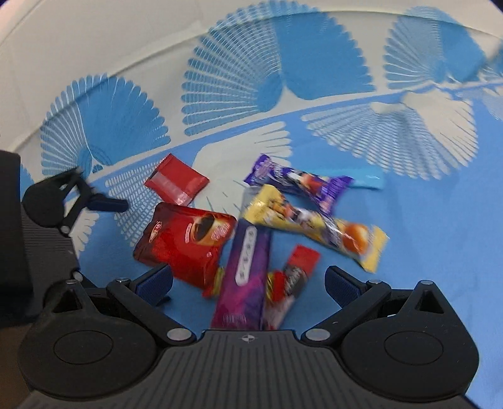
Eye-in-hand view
In a y-up frame laid over the photo, is the y component of the offset vector from the purple packet at (x=241, y=299) toward the red packet at (x=177, y=183) positive or negative?
positive
If pixel size alone were used to judge real size, would that method underestimate or overestimate the purple packet at (x=241, y=299) relative to the red packet at (x=177, y=183)?
overestimate
If depth is the z coordinate along the optical axis, pointing away from the lens, is the depth of the purple packet at (x=241, y=299) lower than that of the red packet at (x=177, y=183)?
yes
